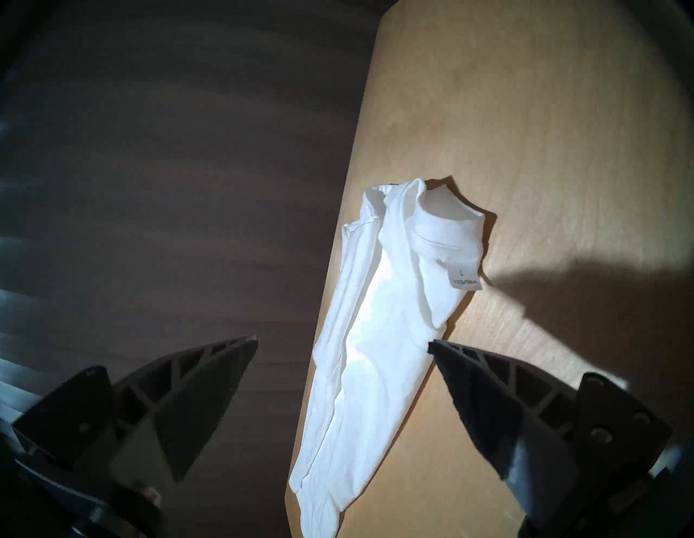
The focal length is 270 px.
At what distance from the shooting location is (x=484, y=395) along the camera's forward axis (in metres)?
0.072

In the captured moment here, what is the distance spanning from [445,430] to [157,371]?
7.82 inches

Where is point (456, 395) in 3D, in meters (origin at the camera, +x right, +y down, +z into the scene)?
(0.039, 0.045, 0.086)

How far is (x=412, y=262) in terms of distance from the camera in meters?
0.227

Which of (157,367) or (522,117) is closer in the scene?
(157,367)

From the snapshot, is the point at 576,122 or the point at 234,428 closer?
the point at 576,122

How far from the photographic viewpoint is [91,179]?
2.223ft

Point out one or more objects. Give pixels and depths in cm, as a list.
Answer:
- size tag (463, 279): 16.9 cm

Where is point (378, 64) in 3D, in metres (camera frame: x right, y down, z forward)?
(0.051, -0.292, 0.348)

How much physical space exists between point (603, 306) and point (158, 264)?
3.451 feet

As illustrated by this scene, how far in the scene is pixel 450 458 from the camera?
6.90 inches

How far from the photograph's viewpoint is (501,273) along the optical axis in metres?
0.159

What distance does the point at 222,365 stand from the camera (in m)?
0.083

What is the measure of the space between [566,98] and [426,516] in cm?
31.6

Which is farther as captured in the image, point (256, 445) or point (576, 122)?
point (256, 445)

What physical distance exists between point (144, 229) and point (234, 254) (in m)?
0.300

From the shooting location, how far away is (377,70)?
349mm

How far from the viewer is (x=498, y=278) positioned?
0.524ft
